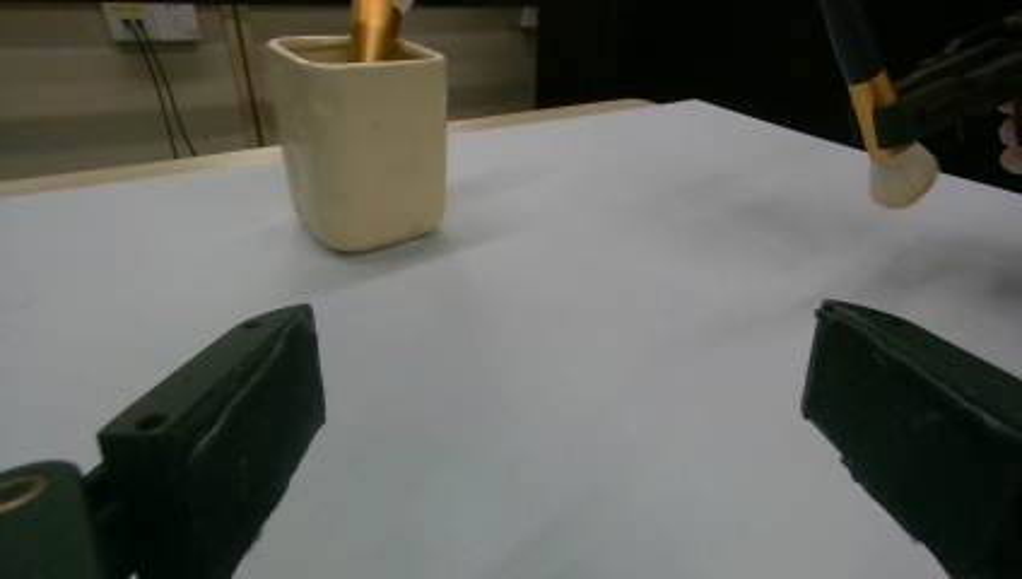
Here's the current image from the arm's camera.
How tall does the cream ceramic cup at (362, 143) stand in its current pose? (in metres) 0.108 m.
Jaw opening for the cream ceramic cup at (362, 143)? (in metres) 0.092 m.
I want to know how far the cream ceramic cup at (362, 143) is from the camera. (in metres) 0.275 m.
